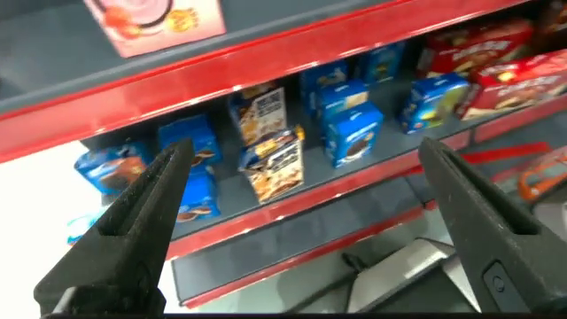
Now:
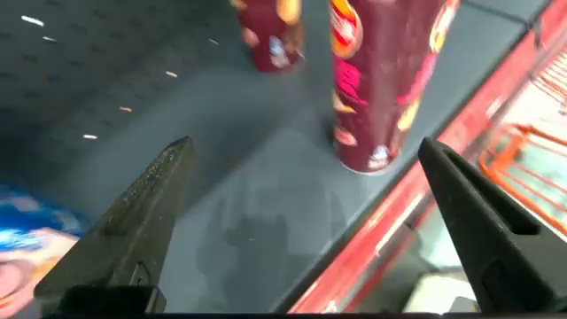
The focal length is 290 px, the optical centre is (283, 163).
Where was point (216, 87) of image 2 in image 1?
out of view
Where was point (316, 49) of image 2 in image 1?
out of view
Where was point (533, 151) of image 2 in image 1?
out of view
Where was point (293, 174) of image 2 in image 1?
out of view
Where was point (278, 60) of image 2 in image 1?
out of view
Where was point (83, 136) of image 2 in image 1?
out of view
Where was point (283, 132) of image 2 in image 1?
out of view
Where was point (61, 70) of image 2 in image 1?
out of view
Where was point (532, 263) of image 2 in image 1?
on the gripper
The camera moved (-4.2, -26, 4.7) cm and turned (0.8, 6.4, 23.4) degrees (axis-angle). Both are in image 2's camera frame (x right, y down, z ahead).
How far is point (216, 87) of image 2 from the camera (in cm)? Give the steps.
In image 1: out of view, so can't triangulate
Estimated depth ≈ 35.5 cm
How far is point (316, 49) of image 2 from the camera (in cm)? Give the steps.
In image 1: out of view, so can't triangulate
Estimated depth ≈ 36.9 cm
